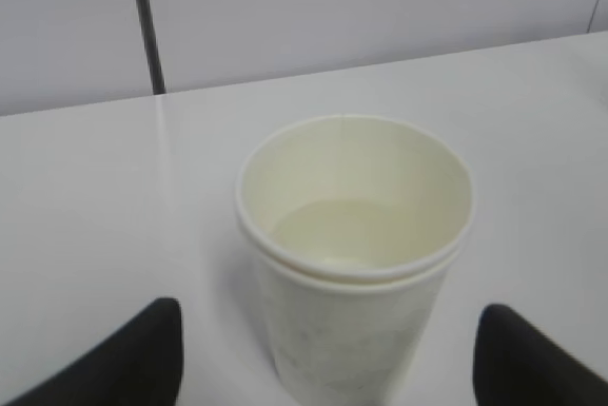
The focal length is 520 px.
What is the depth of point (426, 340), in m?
0.224
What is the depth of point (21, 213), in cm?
28.1
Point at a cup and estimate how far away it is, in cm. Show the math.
Location: (356, 205)
Edges: (278, 369), (390, 121)
Span in the image = √((390 - 278)² + (369 - 121)²) = 272 px
Real span ≈ 10.1 cm
Depth = focal length × real span / span in the image = 520 × 10.1 / 272 = 19.3 cm
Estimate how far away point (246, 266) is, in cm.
25.6
